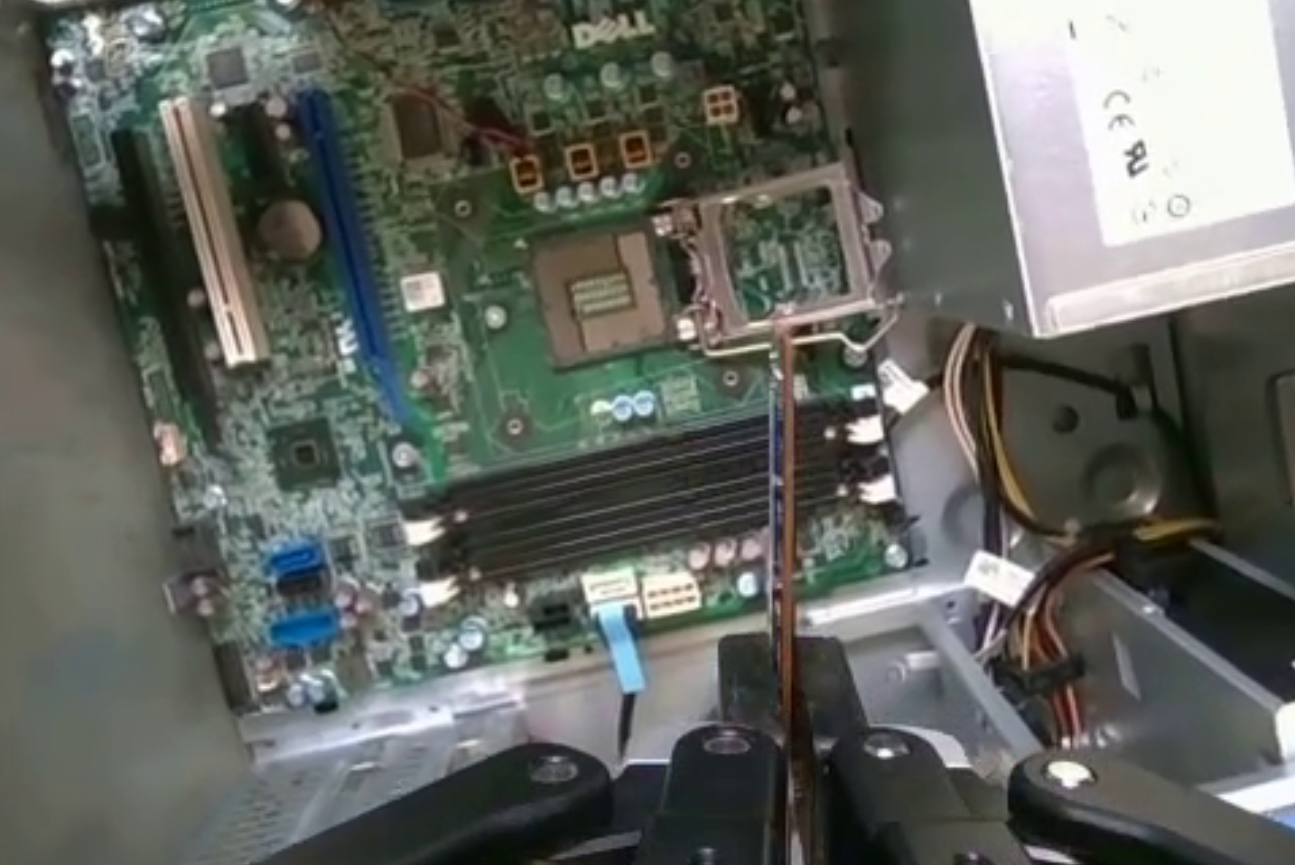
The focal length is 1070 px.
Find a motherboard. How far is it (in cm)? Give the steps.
Location: (461, 258)
Edge pixels: (140, 374), (875, 210)
Size in pixels = sqrt((875 - 140)^2 + (374 - 210)^2) = 753 px
Actual size: about 24.9 cm
Distance from the camera = focal length * actual size / size in pixels = 1070 * 24.9 / 753 = 35.4 cm
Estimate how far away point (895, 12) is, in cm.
27.4
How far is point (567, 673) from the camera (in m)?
0.391
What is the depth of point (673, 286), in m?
0.360
